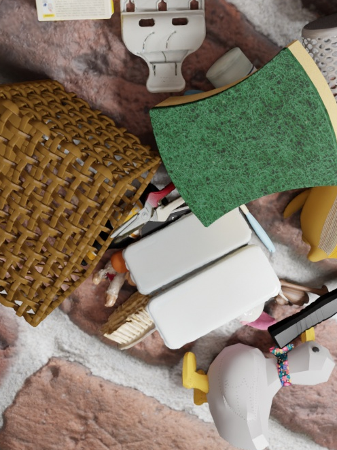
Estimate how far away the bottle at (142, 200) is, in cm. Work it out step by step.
Opposite edges: (91, 253), (173, 185)
Physical size ≈ 18.0 cm
Size in pixels = √((173 - 91)² + (253 - 185)²) = 107 px
Focal length ≈ 620 px
Distance = focal length × physical size / size in pixels = 620 × 18.0 / 107 = 104.3 cm
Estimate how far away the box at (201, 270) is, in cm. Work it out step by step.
Opposite edges: (147, 312), (265, 253)
Physical size ≈ 21.0 cm
Size in pixels = √((265 - 147)² + (312 - 253)²) = 132 px
Distance = focal length × physical size / size in pixels = 620 × 21.0 / 132 = 98.6 cm
